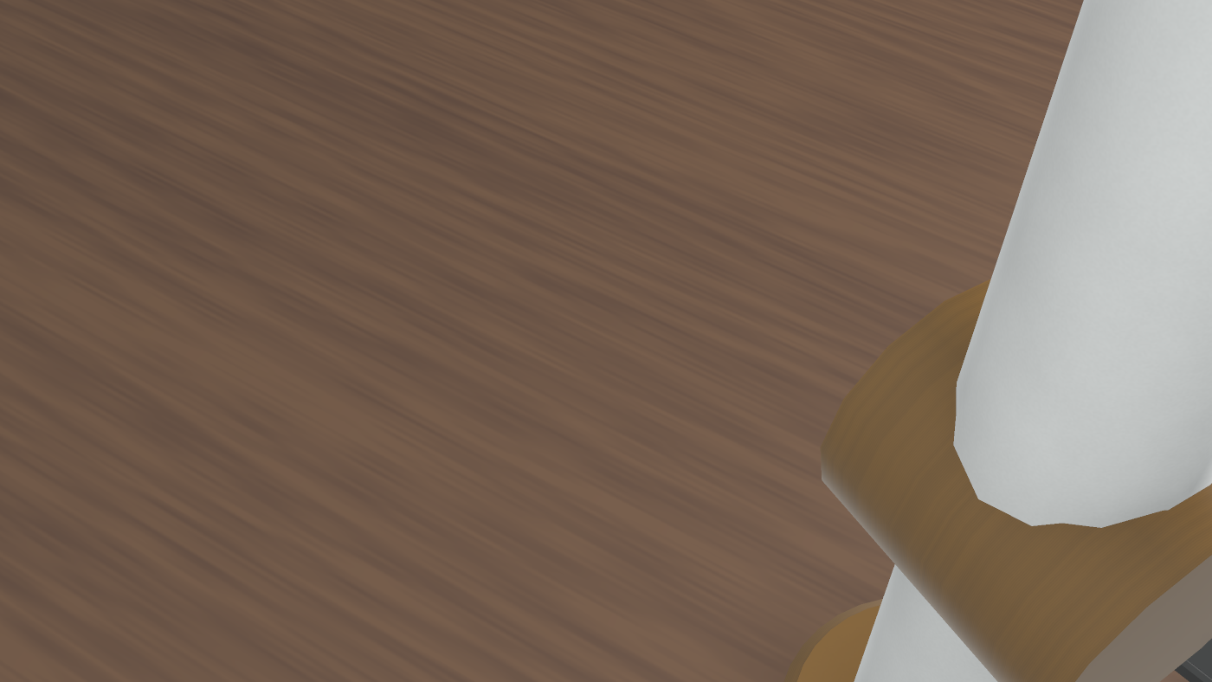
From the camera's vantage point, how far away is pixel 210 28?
70.9 cm

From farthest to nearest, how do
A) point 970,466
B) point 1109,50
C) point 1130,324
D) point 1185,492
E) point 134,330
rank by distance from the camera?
point 134,330 > point 970,466 > point 1185,492 > point 1130,324 > point 1109,50

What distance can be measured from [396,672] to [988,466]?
247 millimetres

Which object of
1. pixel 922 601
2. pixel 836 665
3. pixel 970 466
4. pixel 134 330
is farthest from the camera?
pixel 134 330

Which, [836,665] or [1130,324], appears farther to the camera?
[836,665]

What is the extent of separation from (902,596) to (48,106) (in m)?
0.489

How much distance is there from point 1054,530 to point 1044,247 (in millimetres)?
71

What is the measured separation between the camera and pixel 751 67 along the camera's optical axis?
2.305 feet

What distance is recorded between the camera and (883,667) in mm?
387

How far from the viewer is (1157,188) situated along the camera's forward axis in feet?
0.759

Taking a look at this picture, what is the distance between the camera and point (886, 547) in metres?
0.343

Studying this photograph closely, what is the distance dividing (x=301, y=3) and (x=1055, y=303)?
549 mm

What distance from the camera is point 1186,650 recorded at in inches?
13.33

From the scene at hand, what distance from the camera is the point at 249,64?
2.266 ft

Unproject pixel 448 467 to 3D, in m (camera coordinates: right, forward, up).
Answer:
(-0.060, 0.533, -0.048)

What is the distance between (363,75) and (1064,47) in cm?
35.9

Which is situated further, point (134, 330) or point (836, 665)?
point (134, 330)

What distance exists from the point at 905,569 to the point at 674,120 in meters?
0.373

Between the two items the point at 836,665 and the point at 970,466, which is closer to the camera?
the point at 970,466

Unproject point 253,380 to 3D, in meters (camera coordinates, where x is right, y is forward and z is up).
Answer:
(-0.141, 0.558, -0.016)

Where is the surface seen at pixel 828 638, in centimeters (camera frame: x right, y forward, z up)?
(7.1, 45.0, -9.6)

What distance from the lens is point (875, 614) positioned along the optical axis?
457 mm

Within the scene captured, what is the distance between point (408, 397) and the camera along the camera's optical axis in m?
0.555
